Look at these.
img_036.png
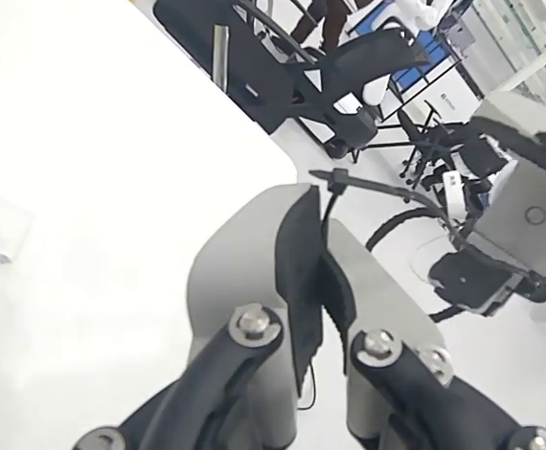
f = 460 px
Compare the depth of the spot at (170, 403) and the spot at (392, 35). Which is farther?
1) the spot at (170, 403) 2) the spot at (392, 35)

2

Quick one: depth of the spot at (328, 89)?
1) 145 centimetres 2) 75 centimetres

1

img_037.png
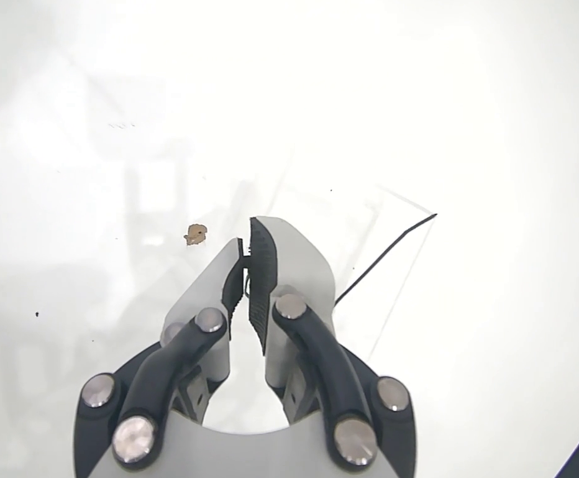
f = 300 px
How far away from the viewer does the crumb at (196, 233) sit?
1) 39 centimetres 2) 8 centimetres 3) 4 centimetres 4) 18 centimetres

4

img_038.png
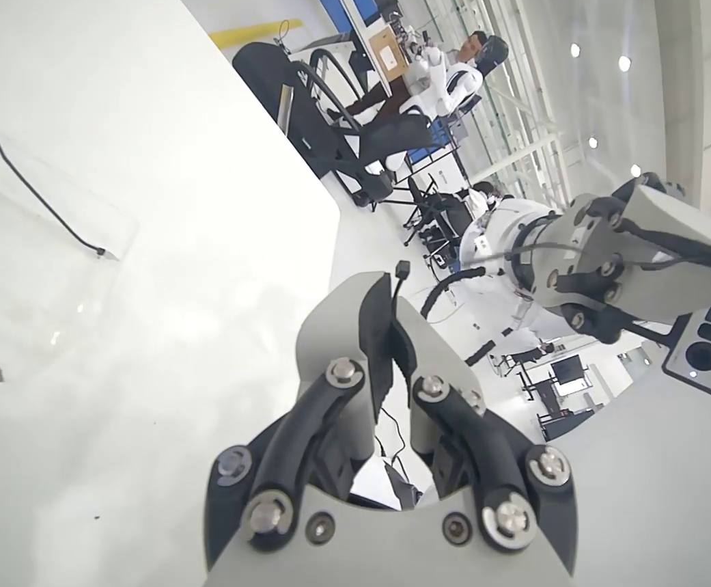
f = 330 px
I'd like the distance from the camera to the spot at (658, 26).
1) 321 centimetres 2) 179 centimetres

1

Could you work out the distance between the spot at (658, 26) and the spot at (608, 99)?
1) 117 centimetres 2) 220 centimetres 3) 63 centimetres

1

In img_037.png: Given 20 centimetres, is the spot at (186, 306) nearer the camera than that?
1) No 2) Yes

2

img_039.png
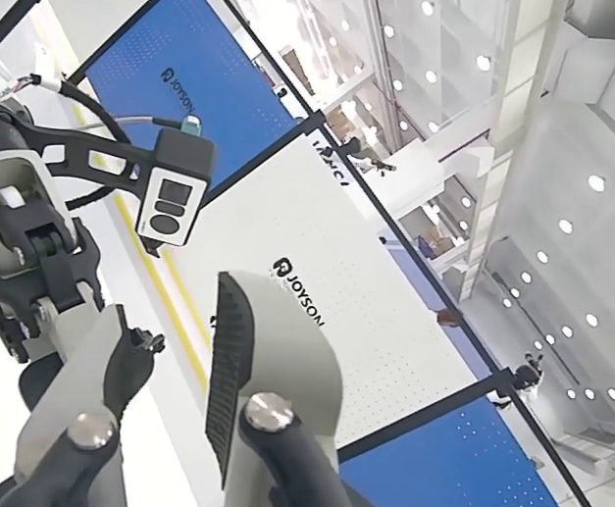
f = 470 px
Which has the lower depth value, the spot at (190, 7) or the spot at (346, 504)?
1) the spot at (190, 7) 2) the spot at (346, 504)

2

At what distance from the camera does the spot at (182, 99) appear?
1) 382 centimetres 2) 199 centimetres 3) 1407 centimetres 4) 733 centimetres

2

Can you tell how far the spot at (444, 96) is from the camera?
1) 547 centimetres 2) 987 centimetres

1

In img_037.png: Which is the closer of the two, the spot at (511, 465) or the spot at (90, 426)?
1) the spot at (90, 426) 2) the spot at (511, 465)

1

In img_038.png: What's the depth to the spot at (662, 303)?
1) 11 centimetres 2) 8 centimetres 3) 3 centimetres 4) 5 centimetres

1

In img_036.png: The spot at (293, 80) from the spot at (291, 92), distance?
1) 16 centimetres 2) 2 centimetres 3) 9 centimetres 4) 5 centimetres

3

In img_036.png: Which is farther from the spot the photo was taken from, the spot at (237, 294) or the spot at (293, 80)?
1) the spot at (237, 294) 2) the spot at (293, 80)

2

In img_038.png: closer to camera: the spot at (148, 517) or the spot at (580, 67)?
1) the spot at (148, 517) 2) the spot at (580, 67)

1

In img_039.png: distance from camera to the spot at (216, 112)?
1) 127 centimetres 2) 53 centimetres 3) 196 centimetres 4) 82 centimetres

3

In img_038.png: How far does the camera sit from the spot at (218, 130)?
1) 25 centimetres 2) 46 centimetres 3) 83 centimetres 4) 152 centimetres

2

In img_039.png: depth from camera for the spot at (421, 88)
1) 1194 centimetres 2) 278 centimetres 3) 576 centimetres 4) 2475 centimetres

3

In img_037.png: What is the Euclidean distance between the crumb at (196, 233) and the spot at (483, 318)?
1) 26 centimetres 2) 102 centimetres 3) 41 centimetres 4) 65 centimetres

1

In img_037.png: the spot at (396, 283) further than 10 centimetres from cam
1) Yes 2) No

1

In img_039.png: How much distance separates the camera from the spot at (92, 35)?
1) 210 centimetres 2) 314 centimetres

1

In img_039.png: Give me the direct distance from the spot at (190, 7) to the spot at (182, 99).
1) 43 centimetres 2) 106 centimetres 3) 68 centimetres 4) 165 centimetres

1

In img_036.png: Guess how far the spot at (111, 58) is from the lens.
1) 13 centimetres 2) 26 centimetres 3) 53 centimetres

3

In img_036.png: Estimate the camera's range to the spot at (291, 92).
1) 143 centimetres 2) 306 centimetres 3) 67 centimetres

1

